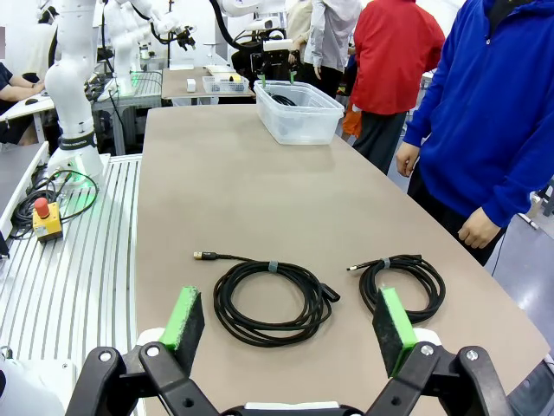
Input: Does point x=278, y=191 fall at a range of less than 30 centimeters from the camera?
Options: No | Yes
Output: No
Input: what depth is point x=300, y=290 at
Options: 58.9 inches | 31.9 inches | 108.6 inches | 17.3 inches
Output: 17.3 inches
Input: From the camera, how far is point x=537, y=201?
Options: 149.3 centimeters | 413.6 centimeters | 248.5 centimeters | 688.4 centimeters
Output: 248.5 centimeters
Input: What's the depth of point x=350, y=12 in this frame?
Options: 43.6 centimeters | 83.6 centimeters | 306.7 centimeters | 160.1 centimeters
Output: 160.1 centimeters
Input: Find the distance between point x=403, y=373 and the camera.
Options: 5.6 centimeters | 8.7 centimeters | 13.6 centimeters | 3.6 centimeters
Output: 8.7 centimeters
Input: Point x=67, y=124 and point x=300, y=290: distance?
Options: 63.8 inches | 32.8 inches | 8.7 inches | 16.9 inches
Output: 32.8 inches
